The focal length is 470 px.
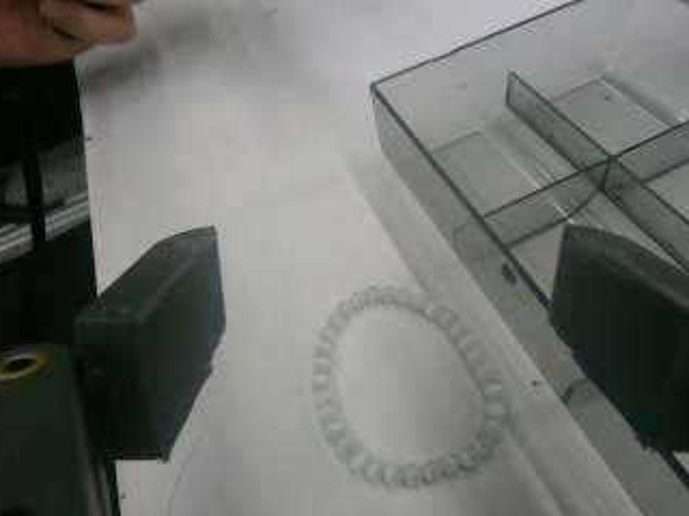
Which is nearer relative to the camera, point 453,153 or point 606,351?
point 606,351

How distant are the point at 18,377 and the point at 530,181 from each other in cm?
17.8

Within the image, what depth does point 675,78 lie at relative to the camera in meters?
0.205

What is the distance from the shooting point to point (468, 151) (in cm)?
20.2

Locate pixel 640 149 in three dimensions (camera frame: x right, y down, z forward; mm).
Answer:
(102, -37, 158)

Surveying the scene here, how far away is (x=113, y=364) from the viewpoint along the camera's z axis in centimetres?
6.6

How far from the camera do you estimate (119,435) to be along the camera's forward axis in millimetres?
69

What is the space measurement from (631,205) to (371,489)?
13.6cm

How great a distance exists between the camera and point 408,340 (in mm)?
159

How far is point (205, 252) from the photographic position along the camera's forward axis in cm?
9.2

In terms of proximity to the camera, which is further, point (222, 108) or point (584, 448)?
point (222, 108)

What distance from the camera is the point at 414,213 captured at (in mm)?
190

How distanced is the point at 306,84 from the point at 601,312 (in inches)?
8.25

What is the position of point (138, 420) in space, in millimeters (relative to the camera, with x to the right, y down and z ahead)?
(-30, 24, 69)

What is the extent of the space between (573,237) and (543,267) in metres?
0.079

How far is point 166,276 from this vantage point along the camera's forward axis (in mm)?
78

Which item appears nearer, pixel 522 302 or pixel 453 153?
pixel 522 302
